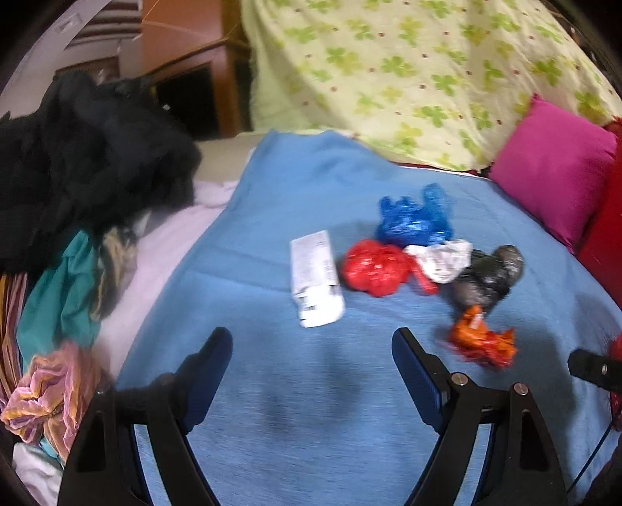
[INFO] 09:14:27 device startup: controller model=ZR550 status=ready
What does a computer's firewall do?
Filters network traffic to block unwanted connections
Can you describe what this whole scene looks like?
A blue cloth is spread over what looks like a bed, with several crumpled plastic bags and a flat white packet lying on it. Clothes are piled along the left side, and a magenta pillow sits at the upper right near a yellowish leaf-patterned fabric. Dark gripper jaws reach in from the bottom corners.
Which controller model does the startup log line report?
The log line reports the controller model as ZR550.
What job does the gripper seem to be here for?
Probably picking up the scattered small items
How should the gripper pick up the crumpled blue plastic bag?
Close the jaws gently around the bunched middle of the bag and lift slowly so the thin plastic doesn't tear or slip.
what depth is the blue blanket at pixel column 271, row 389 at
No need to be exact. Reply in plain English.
It's roughly 182 millimeters from the lens.
